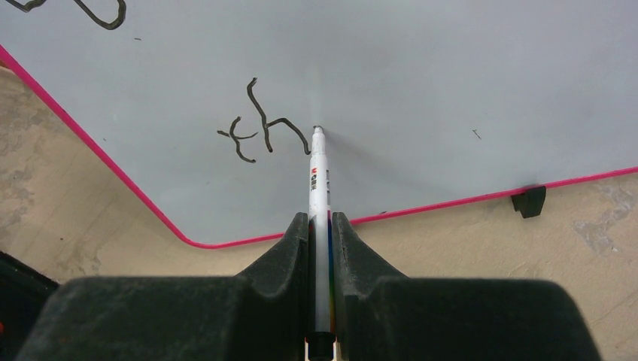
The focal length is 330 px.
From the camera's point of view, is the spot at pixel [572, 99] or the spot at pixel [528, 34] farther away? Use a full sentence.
Of the spot at pixel [528, 34] and the spot at pixel [572, 99], the one sitting further away is the spot at pixel [572, 99].
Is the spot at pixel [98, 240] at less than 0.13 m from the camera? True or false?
False.
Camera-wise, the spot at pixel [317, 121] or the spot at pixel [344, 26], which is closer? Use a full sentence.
Of the spot at pixel [317, 121] and the spot at pixel [344, 26], the one in front from the camera's view is the spot at pixel [344, 26].
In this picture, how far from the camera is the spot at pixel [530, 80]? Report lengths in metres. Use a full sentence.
The spot at pixel [530, 80] has a depth from the camera of 0.180 m.
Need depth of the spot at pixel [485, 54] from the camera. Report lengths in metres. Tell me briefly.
The depth of the spot at pixel [485, 54] is 0.168 m.
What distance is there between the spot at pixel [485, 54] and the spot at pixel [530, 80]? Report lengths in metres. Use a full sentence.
Taking depth into account, the spot at pixel [485, 54] and the spot at pixel [530, 80] are 0.034 m apart.
